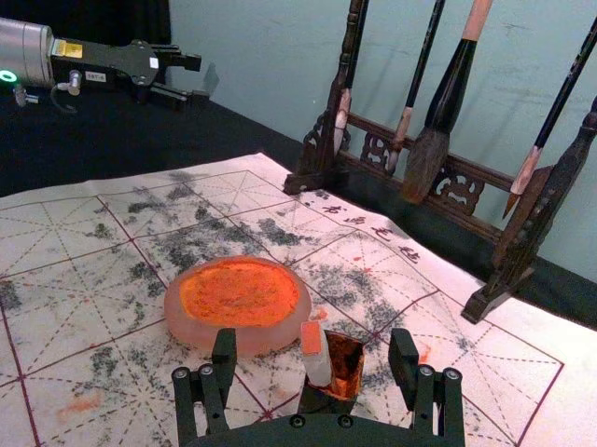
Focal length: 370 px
Estimate how far from the lens the block near (315, 356) is. Measure in inches.
=> 6 inches
Point (383, 360) vs the holder near (349, 365), which is nearer the lens?
=> the holder near (349, 365)
Who's closer to the camera, point (207, 330) or point (451, 150)?
=> point (207, 330)
I'd like to know how much farther point (419, 303) is than point (60, 346) from where the camera is. Measure in inches.
=> 3 inches
Distance, point (383, 360) to the block near (315, 356), in inches?
=> 5 inches
I'd like the distance from the camera to point (225, 96). Measure in inches.
=> 31 inches
How far away does point (182, 338) sit from the point where this was shot, in inches?
=> 9 inches
